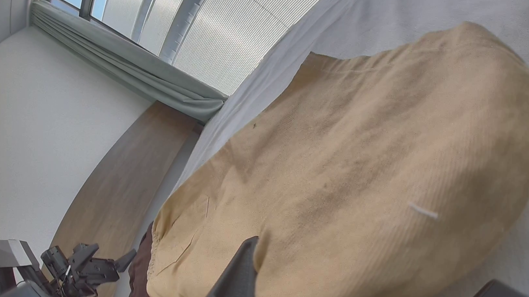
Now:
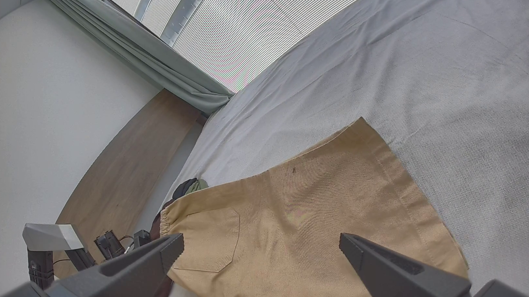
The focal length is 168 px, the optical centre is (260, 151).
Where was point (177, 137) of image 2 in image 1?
[173, 149]
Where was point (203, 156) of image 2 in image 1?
[195, 165]
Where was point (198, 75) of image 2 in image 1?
[188, 81]
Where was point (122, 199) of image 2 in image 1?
[115, 219]
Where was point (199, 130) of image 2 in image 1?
[195, 139]
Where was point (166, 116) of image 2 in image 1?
[159, 128]
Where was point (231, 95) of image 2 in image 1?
[226, 99]
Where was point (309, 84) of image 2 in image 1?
[302, 52]
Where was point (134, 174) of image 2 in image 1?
[127, 192]
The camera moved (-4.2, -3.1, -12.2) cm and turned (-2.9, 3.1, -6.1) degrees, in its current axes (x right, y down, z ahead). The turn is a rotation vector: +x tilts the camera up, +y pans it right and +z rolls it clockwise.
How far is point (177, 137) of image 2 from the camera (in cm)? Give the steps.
Match in image 1: (173, 149)
Lens distortion: too large to triangulate
Estimated depth: about 118.1 cm
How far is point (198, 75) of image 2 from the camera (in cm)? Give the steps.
Match in image 1: (188, 81)
Lens distortion: too large to triangulate
Estimated depth: about 117.5 cm
